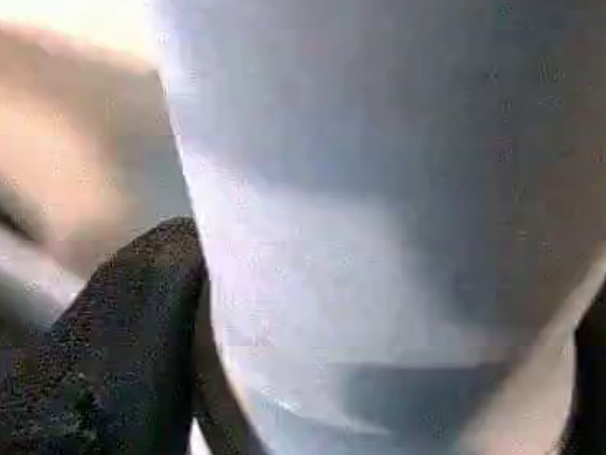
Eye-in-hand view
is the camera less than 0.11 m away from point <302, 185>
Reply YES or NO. YES
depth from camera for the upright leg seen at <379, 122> 0.043 m
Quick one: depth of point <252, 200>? 0.054 m
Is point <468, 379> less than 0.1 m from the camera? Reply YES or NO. YES
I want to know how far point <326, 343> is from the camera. 0.062 m
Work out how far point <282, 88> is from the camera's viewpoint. 0.044 m
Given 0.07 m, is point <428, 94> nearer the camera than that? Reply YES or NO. YES
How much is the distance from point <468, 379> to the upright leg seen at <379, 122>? 0.033 m
